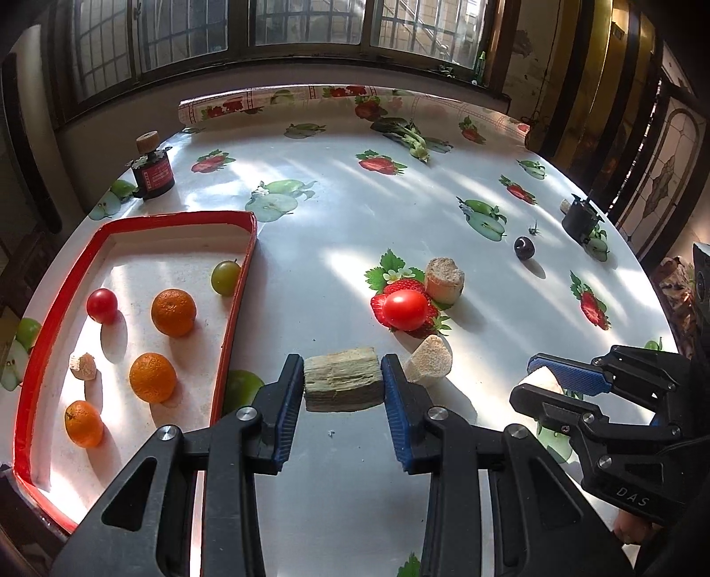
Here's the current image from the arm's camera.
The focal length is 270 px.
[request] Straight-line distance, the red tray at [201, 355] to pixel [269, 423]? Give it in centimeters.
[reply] 13.2
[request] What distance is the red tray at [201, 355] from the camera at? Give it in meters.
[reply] 0.180
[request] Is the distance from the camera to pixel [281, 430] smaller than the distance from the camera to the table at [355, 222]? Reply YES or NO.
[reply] YES.
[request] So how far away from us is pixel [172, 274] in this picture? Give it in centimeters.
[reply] 22.3
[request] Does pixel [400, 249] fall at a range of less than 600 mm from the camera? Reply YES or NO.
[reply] YES.
